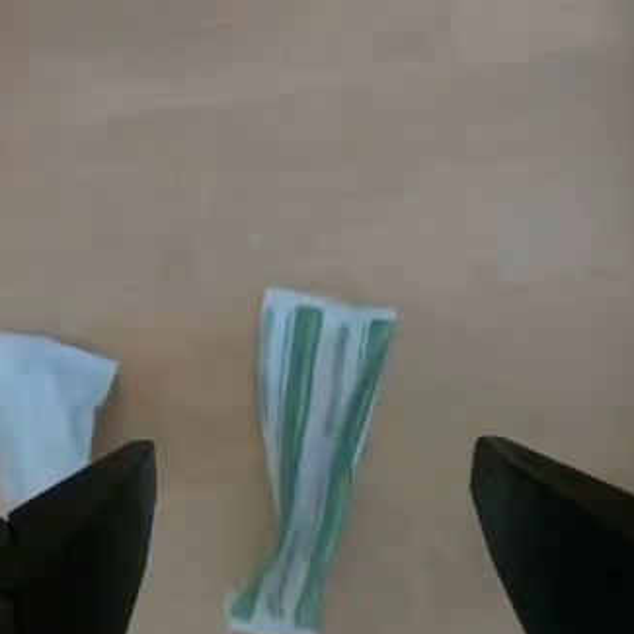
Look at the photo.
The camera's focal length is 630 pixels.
Relative to the fingertips, the closer of the small white packet @ 38,412 and the green-striped strip @ 311,453 is the green-striped strip.
